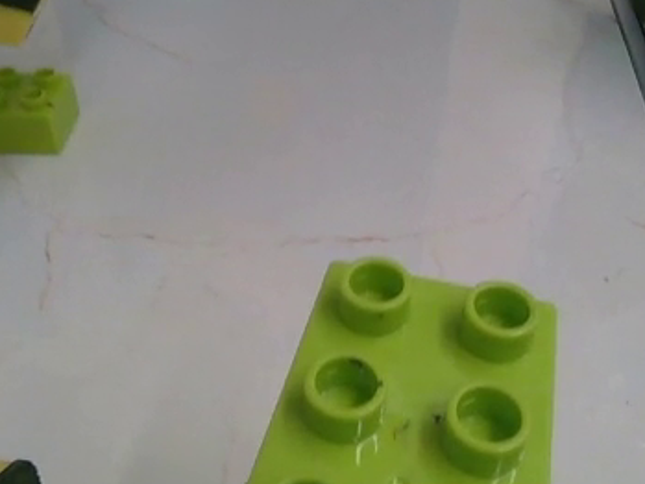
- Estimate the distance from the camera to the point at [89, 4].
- 15.5 in, roughly.
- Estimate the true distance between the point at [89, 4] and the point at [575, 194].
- About 10.8 in.
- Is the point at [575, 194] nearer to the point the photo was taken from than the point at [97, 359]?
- no
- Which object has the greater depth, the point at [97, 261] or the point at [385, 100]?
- Looks like the point at [385, 100].
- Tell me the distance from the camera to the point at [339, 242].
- Roughly 10.2 in from the viewpoint.
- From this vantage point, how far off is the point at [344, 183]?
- I'd say 11.2 in.
